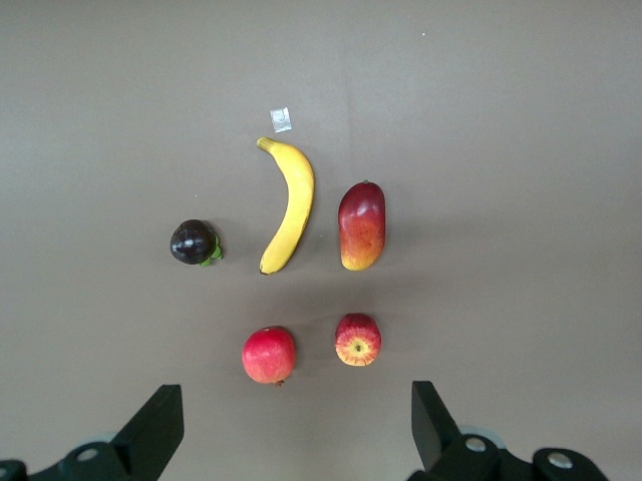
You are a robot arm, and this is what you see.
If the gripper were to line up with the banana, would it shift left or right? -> left
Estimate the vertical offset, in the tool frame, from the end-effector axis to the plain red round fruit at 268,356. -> down: 12.7 cm
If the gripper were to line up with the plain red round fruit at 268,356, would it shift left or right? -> left
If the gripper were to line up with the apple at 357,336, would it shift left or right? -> right
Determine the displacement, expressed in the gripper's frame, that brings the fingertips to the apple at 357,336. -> right: 5.6 cm, down: 9.8 cm, forward: 37.0 cm
